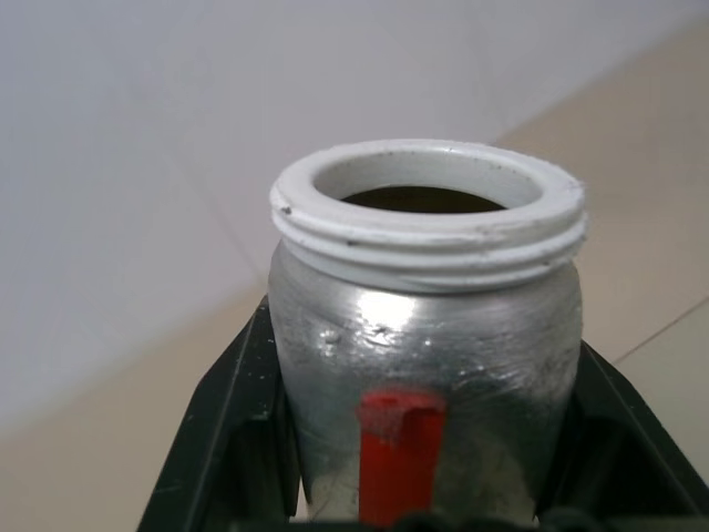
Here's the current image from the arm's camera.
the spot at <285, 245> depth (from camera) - 6.1 centimetres
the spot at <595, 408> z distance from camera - 6.2 centimetres
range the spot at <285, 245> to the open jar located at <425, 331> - 2.3 centimetres
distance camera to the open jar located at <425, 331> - 5.4 centimetres
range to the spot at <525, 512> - 6.7 centimetres
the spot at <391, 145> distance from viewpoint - 7.1 centimetres
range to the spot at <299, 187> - 6.1 centimetres
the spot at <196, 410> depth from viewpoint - 6.0 centimetres
